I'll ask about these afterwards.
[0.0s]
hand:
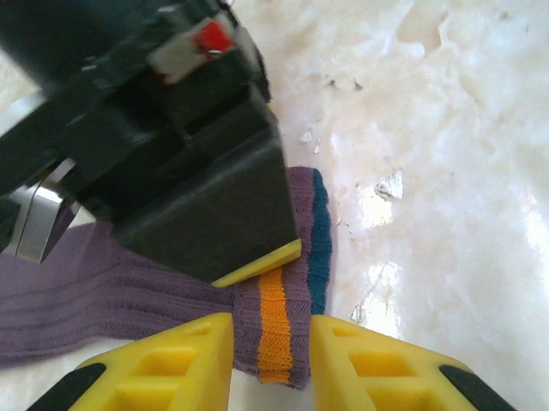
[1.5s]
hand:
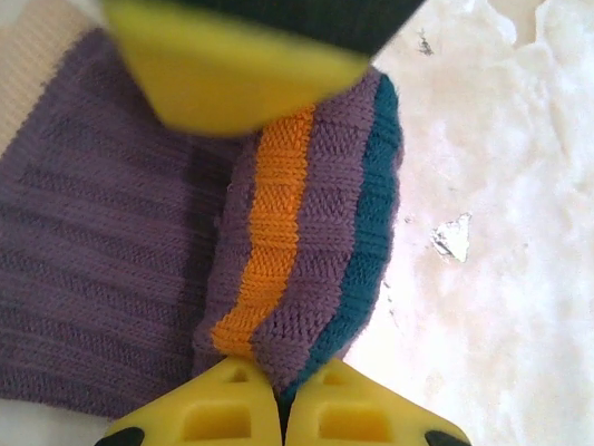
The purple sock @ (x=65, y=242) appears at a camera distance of 0.10 metres.
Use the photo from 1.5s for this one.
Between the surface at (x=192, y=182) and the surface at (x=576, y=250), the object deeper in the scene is the surface at (x=576, y=250).
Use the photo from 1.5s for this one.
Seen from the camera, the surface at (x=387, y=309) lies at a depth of 0.13 metres.
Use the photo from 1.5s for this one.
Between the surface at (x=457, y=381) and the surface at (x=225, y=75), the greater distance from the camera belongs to the surface at (x=457, y=381).
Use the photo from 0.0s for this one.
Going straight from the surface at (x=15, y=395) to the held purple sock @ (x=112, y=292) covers 0.08 metres.
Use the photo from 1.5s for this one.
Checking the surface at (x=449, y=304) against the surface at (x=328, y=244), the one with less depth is the surface at (x=328, y=244).
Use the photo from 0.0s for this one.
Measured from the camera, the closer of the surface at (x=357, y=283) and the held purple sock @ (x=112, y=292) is the surface at (x=357, y=283).
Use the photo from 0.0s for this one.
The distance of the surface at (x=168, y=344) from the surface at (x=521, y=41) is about 0.22 metres.
